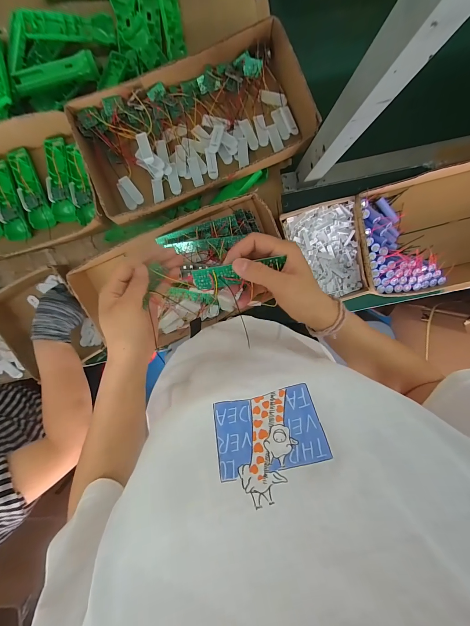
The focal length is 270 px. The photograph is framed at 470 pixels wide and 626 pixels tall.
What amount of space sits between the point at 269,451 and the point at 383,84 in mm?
364

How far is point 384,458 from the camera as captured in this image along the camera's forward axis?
0.619ft

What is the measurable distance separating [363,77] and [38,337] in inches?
25.93

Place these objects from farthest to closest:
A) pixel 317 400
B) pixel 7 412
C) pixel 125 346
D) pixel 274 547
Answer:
pixel 7 412, pixel 125 346, pixel 317 400, pixel 274 547

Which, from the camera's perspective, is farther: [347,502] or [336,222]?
[336,222]

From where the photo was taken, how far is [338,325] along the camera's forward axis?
0.963ft

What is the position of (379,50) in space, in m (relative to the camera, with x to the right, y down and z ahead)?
(0.140, -0.254, 0.258)

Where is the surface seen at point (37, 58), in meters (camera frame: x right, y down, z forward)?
(-0.405, -0.523, 0.549)

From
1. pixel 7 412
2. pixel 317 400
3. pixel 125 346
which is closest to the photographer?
pixel 317 400

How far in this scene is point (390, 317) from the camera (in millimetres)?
1411

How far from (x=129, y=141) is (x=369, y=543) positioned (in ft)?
2.182

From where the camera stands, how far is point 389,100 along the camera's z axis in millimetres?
306

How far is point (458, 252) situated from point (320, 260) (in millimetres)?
332

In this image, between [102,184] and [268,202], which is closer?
[102,184]

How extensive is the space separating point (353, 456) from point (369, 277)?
0.462 meters

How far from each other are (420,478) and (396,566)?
0.055 m

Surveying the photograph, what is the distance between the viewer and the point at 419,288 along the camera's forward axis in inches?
22.90

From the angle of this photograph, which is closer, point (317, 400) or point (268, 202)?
point (317, 400)

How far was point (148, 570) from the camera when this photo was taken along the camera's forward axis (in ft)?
0.533

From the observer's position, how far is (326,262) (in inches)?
24.15

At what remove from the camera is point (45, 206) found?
0.561m

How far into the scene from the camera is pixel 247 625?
0.135 metres

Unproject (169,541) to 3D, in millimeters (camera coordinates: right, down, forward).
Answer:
(-42, 147, 172)
